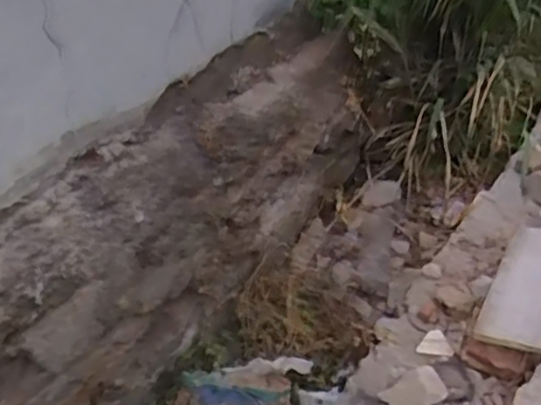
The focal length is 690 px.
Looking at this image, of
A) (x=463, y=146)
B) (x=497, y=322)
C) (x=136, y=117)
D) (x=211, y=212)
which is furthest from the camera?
(x=463, y=146)

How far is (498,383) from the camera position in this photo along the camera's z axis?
164.2cm

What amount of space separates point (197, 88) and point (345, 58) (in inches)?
24.40

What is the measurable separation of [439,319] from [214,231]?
72.2cm

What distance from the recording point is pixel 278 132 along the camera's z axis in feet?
7.476

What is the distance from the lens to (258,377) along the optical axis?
2085 millimetres

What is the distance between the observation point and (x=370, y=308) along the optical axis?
96.95 inches

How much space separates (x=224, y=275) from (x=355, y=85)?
88.6 cm

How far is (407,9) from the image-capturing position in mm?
2422

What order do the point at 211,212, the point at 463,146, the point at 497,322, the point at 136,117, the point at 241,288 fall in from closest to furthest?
the point at 497,322 → the point at 136,117 → the point at 211,212 → the point at 241,288 → the point at 463,146

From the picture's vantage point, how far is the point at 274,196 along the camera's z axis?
2357mm

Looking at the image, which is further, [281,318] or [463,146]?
[463,146]

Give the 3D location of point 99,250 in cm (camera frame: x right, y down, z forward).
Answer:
(-42.6, 12.1, 172.4)

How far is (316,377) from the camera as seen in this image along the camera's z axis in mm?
2131

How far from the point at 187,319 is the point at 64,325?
52.6 centimetres

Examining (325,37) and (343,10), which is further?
(325,37)

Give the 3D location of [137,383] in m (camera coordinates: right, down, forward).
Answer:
(-0.390, 0.532, 2.033)

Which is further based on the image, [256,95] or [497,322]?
[256,95]

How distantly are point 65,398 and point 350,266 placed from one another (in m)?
1.175

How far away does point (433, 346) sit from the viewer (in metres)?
1.767

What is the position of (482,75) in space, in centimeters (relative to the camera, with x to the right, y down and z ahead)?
(80.8, -48.4, 263.8)

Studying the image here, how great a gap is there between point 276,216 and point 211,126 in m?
0.496

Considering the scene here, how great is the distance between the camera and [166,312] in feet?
6.749
